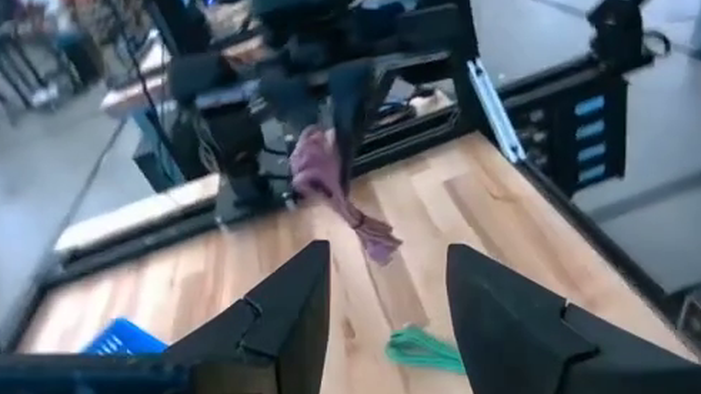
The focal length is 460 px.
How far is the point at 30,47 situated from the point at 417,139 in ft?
16.901

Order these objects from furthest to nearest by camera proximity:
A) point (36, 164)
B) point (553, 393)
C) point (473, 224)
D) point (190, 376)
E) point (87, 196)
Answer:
point (36, 164) > point (87, 196) > point (473, 224) > point (553, 393) > point (190, 376)

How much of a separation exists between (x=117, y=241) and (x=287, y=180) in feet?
1.047

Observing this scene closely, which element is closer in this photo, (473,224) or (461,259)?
(461,259)

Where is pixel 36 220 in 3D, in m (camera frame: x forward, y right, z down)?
(3.045, -2.096, 0.158)

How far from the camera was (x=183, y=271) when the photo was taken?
67.6cm

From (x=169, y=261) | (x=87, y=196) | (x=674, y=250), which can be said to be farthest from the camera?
(x=87, y=196)

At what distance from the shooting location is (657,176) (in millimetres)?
1886

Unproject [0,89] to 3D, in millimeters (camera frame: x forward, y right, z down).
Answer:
(4537, -3498, -1077)

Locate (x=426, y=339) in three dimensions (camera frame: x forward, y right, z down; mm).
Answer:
(448, 73, 137)

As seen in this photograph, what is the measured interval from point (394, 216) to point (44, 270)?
1.944ft

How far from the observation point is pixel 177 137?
185.1 centimetres

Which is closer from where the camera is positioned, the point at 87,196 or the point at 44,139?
the point at 87,196

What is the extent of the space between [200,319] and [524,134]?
1.834ft

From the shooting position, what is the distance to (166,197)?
2.847ft

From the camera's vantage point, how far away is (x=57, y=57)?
459.3cm

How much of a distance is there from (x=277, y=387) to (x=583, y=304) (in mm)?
450

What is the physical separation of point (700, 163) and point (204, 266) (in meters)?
2.048

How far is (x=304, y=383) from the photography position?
0.256 feet

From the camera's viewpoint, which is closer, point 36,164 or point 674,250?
point 674,250

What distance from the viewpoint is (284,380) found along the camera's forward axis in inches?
2.53

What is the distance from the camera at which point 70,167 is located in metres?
3.619

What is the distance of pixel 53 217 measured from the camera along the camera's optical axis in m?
2.999
